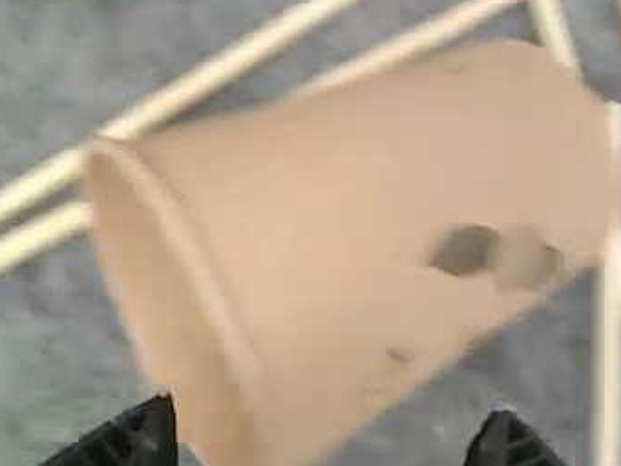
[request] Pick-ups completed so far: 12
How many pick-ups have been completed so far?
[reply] So far, 12 pick-ups have been completed.
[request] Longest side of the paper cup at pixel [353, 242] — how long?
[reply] Approx. 99 mm
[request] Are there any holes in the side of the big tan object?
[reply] Yes, there are.
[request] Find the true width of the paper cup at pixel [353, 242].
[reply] Approx. 57 mm
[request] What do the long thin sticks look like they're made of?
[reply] Light-coloured wood, by the look of it.
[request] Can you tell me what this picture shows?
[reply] A tan paper-like cup with holes in its side lies tipped over among pale sticks on a grey surface, with dark gripper tips at the bottom edge.
